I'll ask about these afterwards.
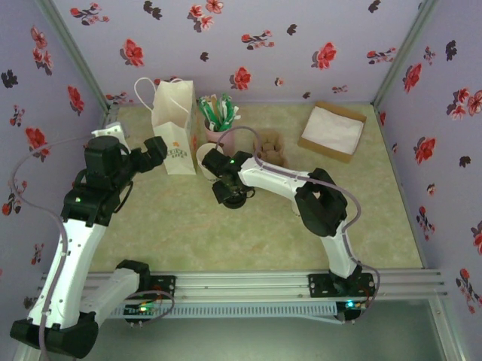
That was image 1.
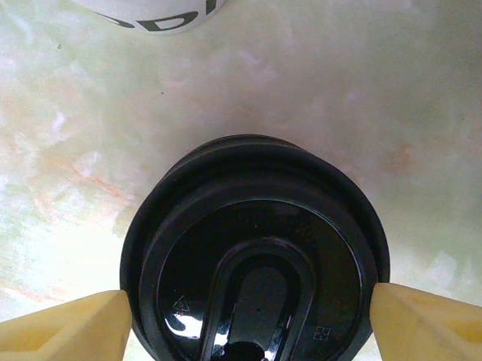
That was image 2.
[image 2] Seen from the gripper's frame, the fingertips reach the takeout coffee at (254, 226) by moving 0.001 metres right, 0.022 metres up and 0.007 metres forward.
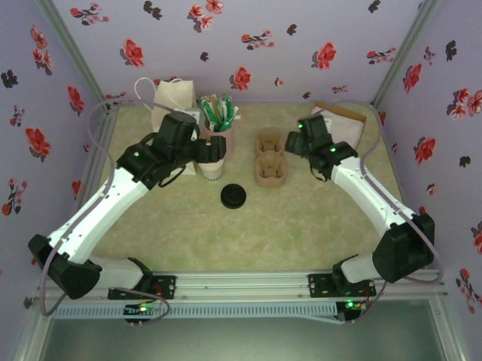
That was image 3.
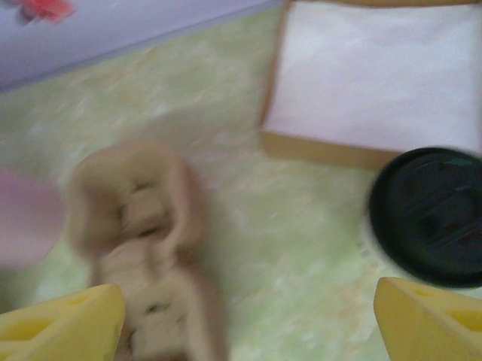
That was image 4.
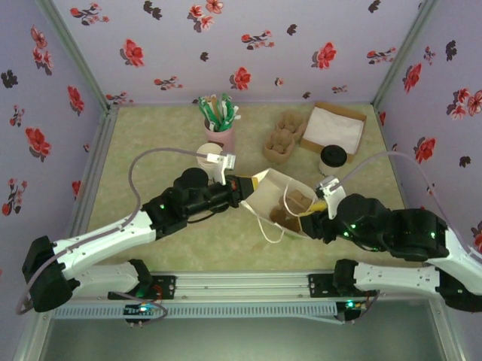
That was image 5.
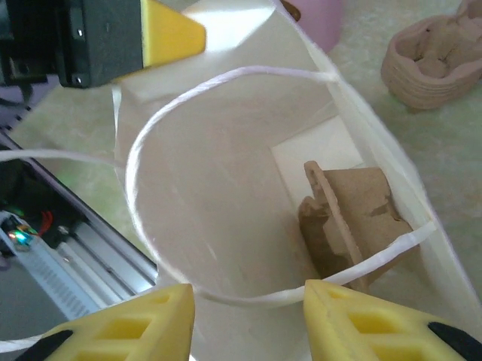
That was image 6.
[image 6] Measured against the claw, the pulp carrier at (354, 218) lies right.
